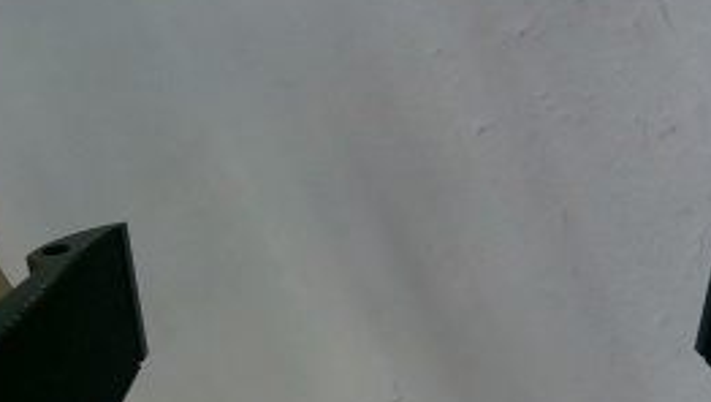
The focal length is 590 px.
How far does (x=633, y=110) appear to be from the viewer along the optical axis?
0.625ft

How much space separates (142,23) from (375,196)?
0.094 metres

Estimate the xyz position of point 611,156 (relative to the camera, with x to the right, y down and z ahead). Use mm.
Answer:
(83, -14, 192)

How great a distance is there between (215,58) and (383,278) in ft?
0.298

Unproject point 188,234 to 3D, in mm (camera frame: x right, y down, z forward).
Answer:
(-57, 12, 200)

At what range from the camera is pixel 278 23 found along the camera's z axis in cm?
19.4

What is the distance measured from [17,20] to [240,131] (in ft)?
0.267

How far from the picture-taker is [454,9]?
0.191m

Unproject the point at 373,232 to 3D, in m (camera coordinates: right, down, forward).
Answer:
(0.006, 0.011, 0.197)

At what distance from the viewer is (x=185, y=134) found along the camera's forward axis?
19.8cm

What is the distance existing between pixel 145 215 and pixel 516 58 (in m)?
0.133

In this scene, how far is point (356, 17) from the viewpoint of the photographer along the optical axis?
192 millimetres

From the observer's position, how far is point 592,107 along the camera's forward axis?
191mm

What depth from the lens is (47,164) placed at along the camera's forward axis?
0.658ft

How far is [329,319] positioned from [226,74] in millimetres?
88

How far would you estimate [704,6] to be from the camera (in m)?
0.187

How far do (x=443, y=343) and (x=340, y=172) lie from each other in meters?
0.068

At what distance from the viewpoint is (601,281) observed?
7.67 inches
